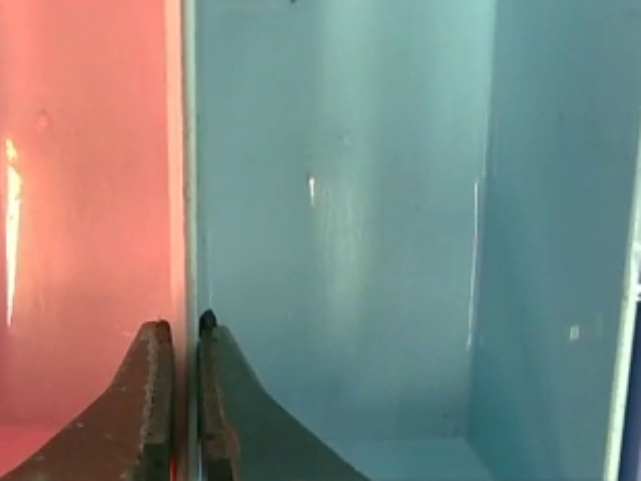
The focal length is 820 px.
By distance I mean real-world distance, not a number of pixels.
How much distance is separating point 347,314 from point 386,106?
2.00 inches

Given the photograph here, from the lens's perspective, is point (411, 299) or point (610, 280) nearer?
point (610, 280)

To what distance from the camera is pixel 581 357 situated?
0.164m

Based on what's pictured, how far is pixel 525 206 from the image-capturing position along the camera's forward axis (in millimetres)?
183

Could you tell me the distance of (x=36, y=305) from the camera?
0.184 m

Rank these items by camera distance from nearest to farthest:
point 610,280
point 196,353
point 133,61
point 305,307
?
point 196,353 → point 610,280 → point 133,61 → point 305,307

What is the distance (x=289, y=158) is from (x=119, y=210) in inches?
1.64

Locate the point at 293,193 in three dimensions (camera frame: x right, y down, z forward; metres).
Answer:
(-0.007, -0.011, 0.194)

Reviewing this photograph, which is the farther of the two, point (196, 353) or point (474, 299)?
point (474, 299)

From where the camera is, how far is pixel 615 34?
0.151 m

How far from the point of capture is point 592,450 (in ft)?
0.525

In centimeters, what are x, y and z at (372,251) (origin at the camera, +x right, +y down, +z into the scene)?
(1.2, 0.3, 20.0)

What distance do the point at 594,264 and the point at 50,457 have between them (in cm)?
11.0

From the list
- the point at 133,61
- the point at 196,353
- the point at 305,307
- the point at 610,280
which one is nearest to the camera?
the point at 196,353

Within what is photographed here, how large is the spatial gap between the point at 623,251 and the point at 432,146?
5.8 centimetres

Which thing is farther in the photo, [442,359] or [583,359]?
[442,359]

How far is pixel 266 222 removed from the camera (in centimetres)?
19.5

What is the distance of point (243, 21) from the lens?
18.4 centimetres

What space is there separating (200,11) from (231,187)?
4.1cm

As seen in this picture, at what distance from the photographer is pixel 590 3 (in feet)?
0.516

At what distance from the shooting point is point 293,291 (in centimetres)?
19.9

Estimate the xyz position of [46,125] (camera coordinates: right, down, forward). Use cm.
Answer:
(-6.2, -2.6, 17.7)

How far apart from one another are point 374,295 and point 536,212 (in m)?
0.044
